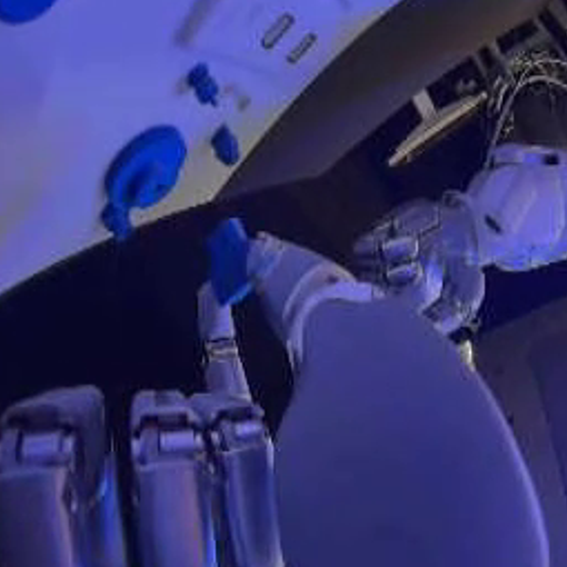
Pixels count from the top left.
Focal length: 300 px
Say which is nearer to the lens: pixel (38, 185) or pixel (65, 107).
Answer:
pixel (65, 107)
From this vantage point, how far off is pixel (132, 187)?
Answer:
~191 millimetres
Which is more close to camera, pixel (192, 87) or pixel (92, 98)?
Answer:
pixel (92, 98)
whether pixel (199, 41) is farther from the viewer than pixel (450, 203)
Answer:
no
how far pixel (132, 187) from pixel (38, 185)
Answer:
~66 millimetres
